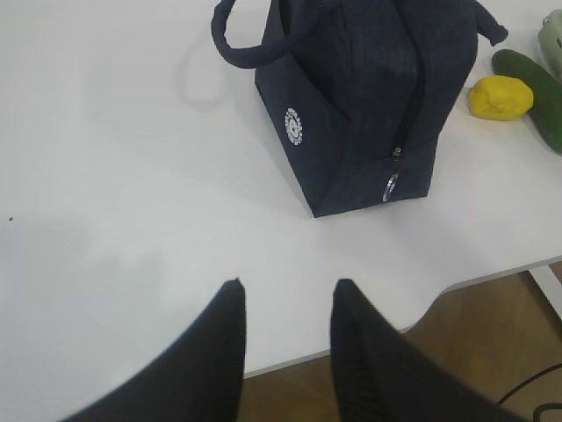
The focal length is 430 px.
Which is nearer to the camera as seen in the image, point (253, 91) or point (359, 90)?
point (359, 90)

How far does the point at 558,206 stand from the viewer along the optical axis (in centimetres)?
46.1

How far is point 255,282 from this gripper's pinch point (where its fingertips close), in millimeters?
284

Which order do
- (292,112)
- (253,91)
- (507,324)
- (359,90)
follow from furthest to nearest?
1. (507,324)
2. (253,91)
3. (292,112)
4. (359,90)

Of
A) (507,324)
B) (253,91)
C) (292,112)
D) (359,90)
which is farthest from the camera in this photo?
(507,324)

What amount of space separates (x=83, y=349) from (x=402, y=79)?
33.3 centimetres

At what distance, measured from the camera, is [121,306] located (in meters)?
0.382

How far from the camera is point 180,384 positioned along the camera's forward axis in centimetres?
7.1

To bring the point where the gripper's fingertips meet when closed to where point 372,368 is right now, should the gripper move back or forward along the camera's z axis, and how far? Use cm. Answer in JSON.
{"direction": "back", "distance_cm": 4.5}

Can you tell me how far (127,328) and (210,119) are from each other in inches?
9.89

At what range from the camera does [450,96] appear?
1.153 ft

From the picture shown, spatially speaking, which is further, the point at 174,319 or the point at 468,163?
the point at 468,163

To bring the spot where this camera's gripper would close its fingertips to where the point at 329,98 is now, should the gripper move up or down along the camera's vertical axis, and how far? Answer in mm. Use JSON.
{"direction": "up", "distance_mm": 111}

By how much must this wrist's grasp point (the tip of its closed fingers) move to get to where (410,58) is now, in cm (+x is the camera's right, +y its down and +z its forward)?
(9.2, -13.3, 19.7)

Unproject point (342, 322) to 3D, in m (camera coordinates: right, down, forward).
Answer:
(0.014, 0.028, 0.098)

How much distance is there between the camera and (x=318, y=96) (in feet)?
1.180

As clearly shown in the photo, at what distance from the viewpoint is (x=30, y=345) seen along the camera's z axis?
1.183ft

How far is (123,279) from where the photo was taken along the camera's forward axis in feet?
1.299

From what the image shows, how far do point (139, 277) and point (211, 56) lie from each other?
1.030ft

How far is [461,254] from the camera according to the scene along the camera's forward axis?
0.425m

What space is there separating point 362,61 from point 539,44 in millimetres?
424

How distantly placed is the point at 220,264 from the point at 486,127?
35.4 cm

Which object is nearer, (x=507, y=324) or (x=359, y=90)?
(x=359, y=90)

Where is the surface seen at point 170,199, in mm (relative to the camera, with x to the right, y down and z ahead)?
(-114, 2, 446)

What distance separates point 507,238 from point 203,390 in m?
0.439

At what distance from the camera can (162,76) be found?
21.54 inches

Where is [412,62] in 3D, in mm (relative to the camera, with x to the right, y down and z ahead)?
(96, -98, 318)
